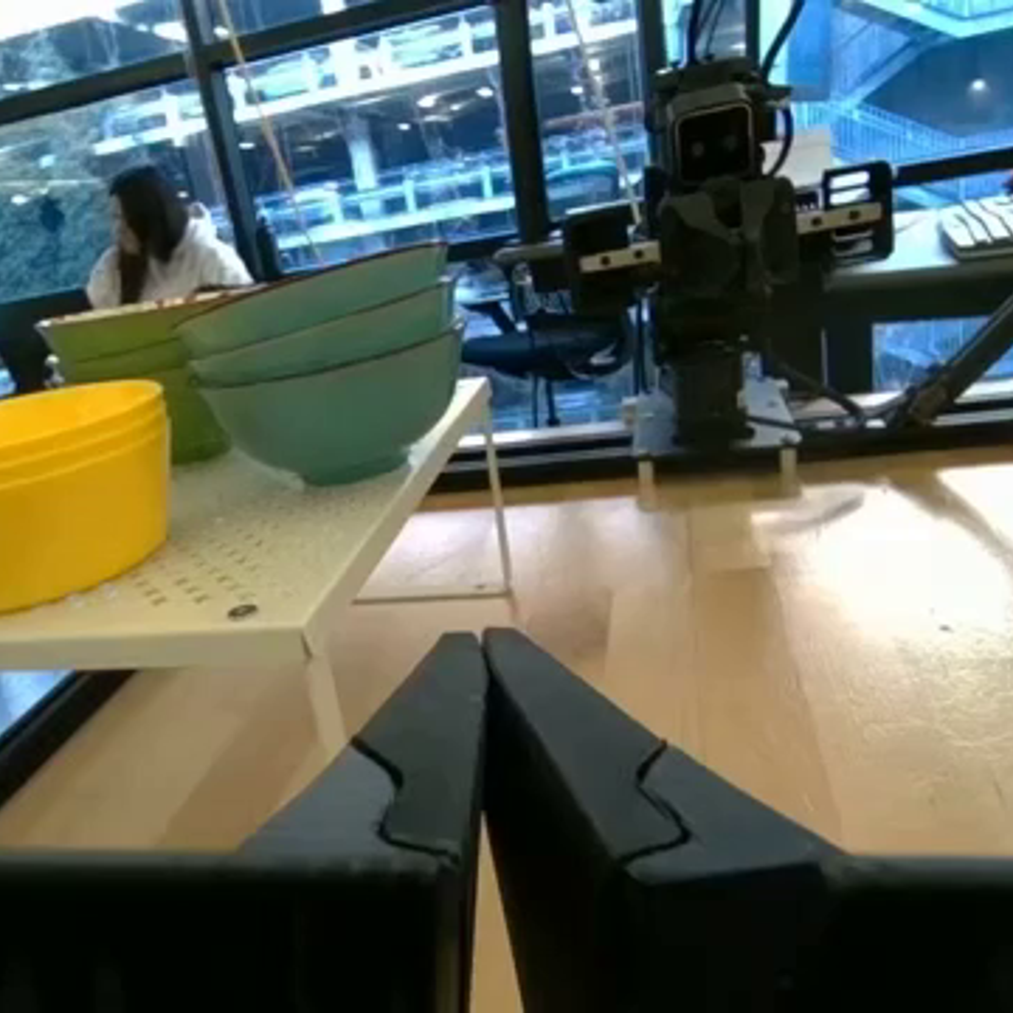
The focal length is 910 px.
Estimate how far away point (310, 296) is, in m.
0.327
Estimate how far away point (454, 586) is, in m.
0.611
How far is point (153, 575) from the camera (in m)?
0.323
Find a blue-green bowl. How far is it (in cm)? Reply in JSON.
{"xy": [412, 319], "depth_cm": 34.2}
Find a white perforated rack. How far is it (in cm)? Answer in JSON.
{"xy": [263, 564], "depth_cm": 31.5}
